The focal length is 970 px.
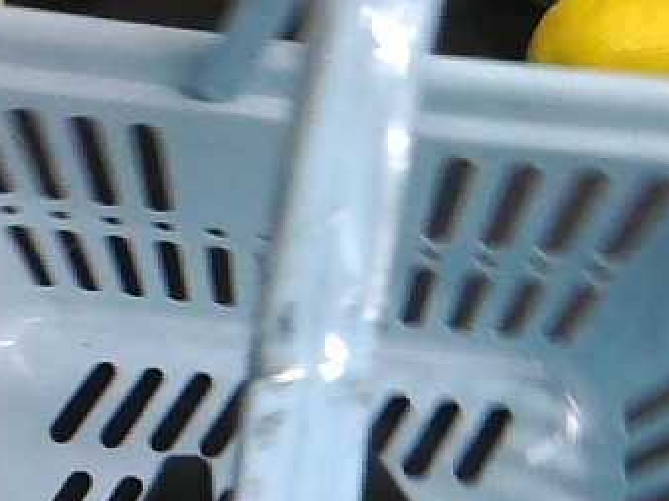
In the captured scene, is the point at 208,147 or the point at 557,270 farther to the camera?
the point at 557,270

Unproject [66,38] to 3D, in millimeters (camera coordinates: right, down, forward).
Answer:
(-66, -52, 238)

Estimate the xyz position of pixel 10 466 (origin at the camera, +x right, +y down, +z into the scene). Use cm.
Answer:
(-11.3, 7.6, 33.4)

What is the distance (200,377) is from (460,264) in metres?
0.108

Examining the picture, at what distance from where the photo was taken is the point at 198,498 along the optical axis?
101 mm

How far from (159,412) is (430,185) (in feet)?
0.471

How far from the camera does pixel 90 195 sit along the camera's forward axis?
284mm

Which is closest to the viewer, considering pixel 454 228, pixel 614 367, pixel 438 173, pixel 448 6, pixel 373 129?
pixel 373 129

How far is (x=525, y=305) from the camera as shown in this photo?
326 millimetres

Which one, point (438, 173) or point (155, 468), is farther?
point (155, 468)

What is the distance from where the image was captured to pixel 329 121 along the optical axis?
10.2cm

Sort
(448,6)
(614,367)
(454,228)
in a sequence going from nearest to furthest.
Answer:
(454,228)
(614,367)
(448,6)

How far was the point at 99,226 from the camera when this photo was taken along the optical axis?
0.298m

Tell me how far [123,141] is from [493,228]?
0.111 m

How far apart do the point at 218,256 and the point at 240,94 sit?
0.295ft

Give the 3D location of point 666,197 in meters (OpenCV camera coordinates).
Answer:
(0.085, -0.014, 0.259)

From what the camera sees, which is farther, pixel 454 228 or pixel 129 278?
pixel 129 278

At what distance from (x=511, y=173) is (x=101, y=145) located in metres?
0.110

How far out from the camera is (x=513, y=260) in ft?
0.979

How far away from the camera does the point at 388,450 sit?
0.343 meters

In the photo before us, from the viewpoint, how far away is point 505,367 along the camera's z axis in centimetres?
35.1

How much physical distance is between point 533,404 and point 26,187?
0.186 metres

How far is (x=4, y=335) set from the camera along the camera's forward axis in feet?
1.134
